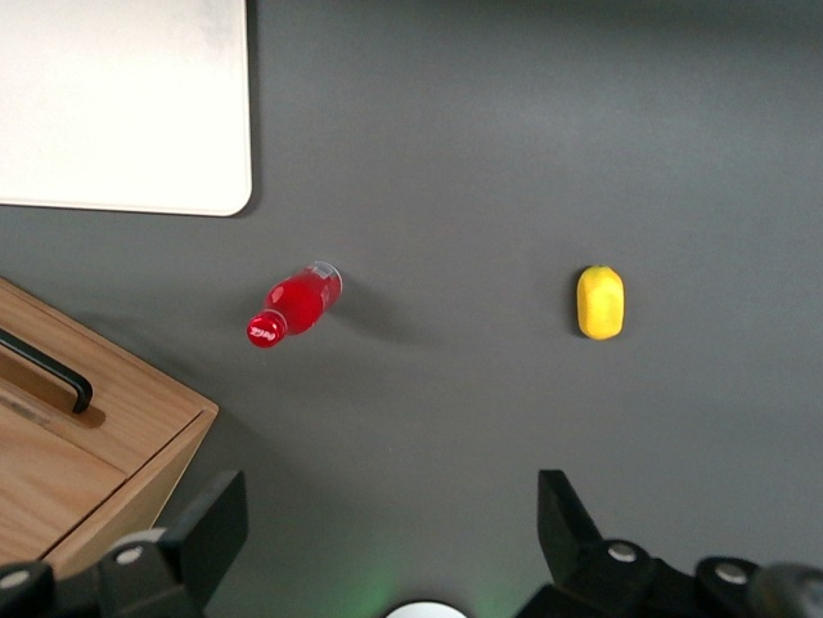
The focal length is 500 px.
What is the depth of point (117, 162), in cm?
54.6
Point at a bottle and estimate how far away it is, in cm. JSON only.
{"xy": [296, 303], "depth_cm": 44.6}
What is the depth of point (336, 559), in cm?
67.5
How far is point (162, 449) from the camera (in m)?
0.507
